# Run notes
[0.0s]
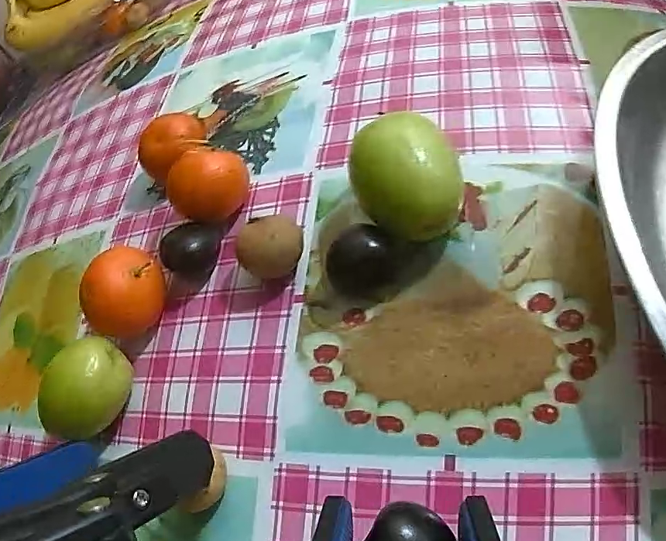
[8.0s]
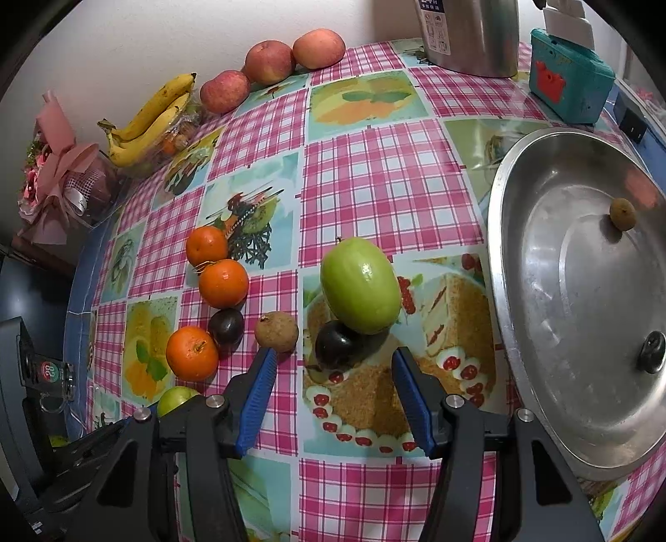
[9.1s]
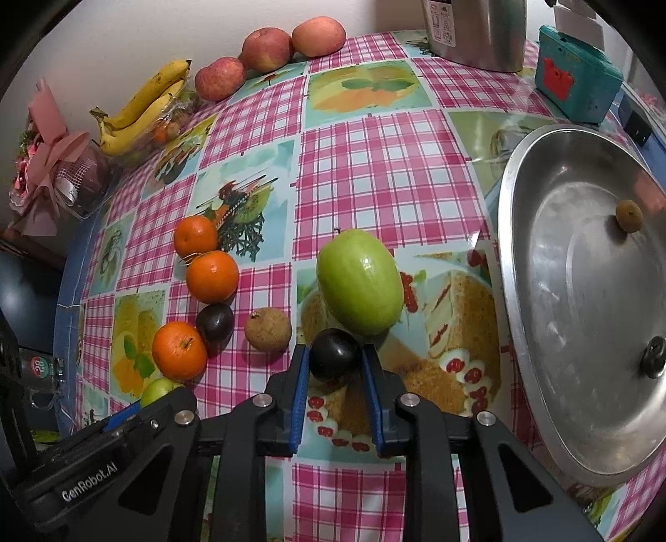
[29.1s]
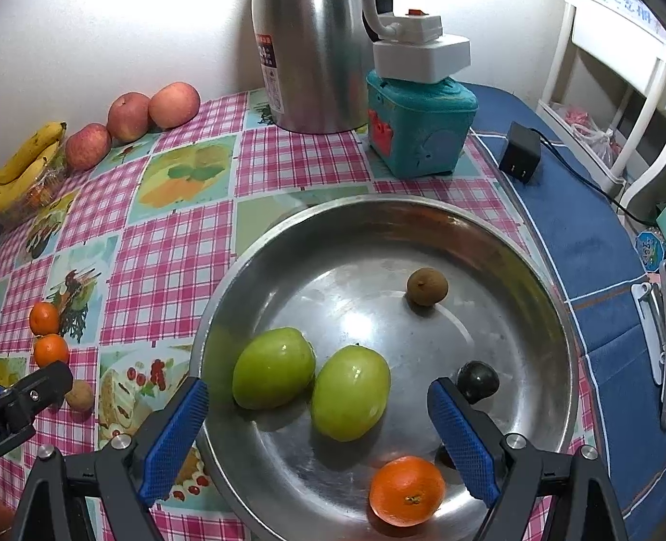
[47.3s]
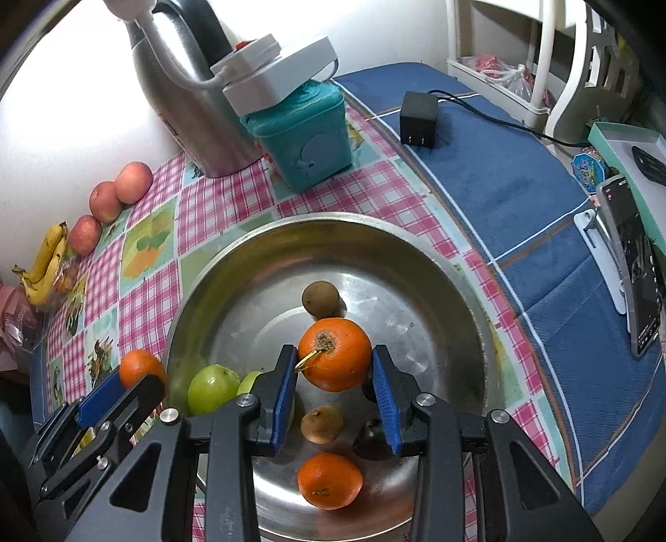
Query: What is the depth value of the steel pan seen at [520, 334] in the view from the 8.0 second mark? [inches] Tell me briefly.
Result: Close to 3.8 inches.
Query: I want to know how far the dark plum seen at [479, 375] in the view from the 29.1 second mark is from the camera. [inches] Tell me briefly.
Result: Estimated at 5.7 inches.
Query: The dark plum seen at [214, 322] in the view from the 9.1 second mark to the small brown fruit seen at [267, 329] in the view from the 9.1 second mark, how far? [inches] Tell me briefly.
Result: Around 1.6 inches, point to point.
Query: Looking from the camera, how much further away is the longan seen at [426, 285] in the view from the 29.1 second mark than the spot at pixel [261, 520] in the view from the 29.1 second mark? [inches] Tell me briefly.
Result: 3.0 inches more distance.
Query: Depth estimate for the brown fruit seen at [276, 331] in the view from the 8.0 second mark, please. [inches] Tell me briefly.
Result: 5.4 inches from the camera.
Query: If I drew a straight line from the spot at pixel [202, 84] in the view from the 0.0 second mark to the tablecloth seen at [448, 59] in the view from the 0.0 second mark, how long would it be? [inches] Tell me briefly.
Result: My estimate is 6.0 inches.
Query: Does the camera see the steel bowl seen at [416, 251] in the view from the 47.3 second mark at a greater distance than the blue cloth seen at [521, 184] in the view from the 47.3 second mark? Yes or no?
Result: no
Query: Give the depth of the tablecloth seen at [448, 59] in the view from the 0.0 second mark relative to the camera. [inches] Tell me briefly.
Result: That's 8.5 inches.
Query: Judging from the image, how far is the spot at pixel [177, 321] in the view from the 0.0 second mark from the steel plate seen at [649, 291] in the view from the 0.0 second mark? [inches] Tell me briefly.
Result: I get 7.0 inches.
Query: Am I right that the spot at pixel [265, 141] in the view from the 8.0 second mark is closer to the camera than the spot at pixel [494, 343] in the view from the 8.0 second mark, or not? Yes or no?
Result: no
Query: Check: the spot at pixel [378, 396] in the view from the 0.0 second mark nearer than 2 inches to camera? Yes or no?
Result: no
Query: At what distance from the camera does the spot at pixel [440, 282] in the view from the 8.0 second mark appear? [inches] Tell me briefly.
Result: Looks like 5.4 inches.
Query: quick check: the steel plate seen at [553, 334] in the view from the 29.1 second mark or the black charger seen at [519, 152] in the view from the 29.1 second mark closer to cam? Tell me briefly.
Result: The steel plate, by the look of it.
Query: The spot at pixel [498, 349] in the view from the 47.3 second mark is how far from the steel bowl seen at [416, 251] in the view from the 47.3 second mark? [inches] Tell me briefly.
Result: Approximately 3.6 inches.
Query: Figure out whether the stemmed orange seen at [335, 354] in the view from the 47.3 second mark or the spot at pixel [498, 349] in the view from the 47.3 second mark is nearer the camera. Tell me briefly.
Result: Looks like the stemmed orange seen at [335, 354] in the view from the 47.3 second mark.
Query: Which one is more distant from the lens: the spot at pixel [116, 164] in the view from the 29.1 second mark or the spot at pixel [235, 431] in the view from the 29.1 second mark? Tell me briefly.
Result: Farther: the spot at pixel [116, 164] in the view from the 29.1 second mark
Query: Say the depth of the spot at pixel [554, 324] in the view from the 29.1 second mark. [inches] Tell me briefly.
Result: That's 5.9 inches.
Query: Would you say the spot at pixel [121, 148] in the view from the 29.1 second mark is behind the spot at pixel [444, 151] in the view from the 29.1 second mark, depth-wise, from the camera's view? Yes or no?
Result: yes
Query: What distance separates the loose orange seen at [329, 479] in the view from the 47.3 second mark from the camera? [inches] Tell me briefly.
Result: The depth is 4.5 inches.
